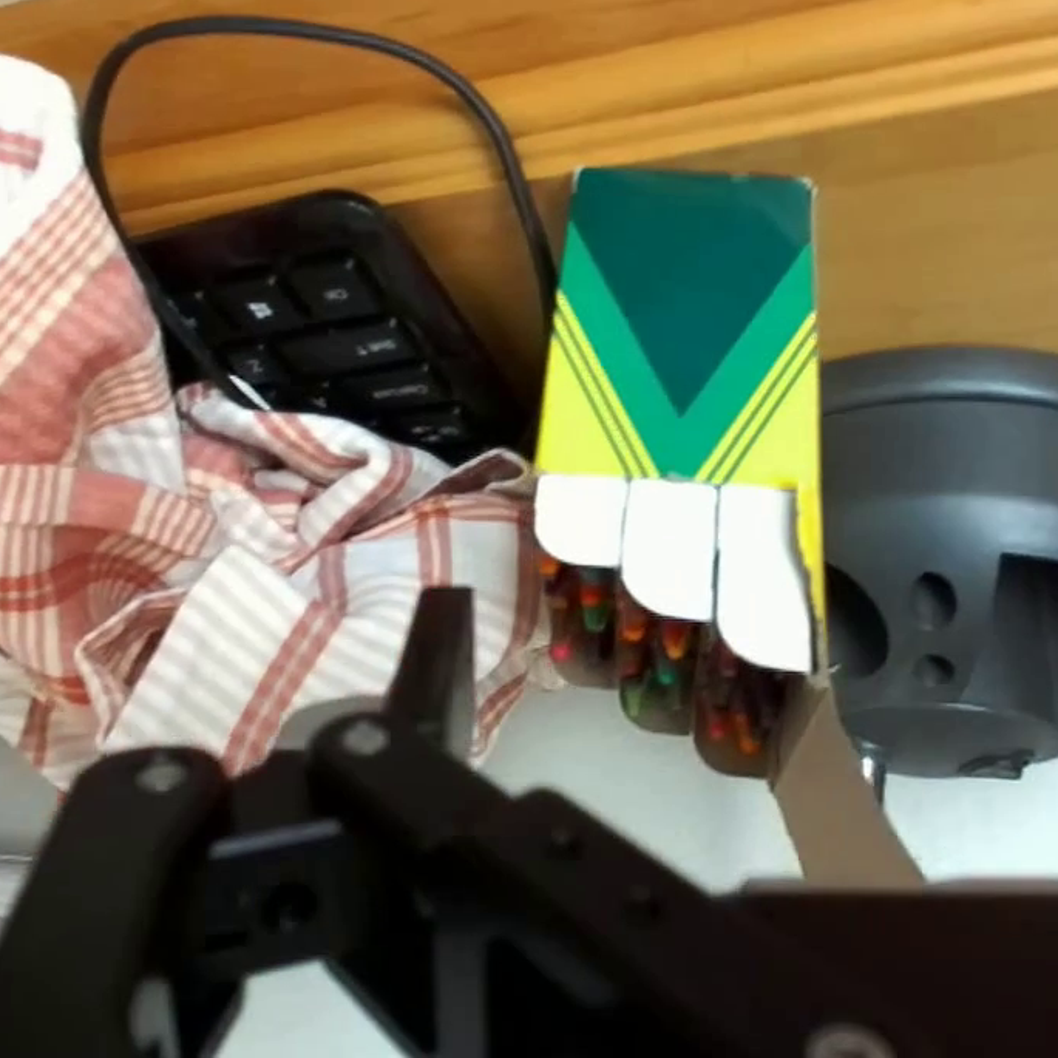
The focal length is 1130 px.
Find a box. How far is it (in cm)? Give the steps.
Pixel: (678, 427)
Edges: (549, 557), (819, 516)
Apparent size = √((819 - 549)² + (557 - 516)²) = 273 px
Physical size ≈ 5.4 cm
Depth = focal length × physical size / apparent size = 1130 × 5.4 / 273 = 22.4 cm
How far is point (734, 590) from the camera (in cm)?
21.9
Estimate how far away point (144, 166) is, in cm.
30.8
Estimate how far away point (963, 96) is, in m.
0.243
